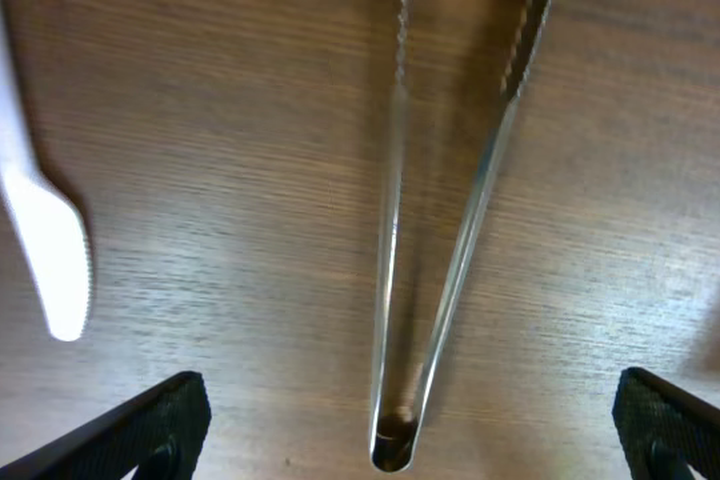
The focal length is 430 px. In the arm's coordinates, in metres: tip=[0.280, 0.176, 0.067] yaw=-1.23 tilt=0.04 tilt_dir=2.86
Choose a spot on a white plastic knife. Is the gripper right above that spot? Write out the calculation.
White plastic knife: at (42, 211)
Going straight down, the gripper lands at: (418, 230)
Gap right in the picture ≈ -0.144 m
Gap up in the picture ≈ 0.007 m
Picture right, in the arm's axes = (cos(yaw), sin(yaw)) = (cos(-1.23), sin(-1.23)) = (0.334, -0.942)
Picture up, in the arm's axes = (-sin(yaw), cos(yaw)) = (0.942, 0.334)
Move = gap right × picture right + gap up × picture up = -0.144 × (0.334, -0.942) + 0.007 × (0.942, 0.334) = (-0.042, 0.138) m
New position = tip + move = (0.280, 0.176) + (-0.042, 0.138) = (0.238, 0.314) m
Distance to move = √((-0.042)² + 0.138²) = 0.144 m
Lined up (within 0.02 m)? 0.144 ≥ 0.02, so no
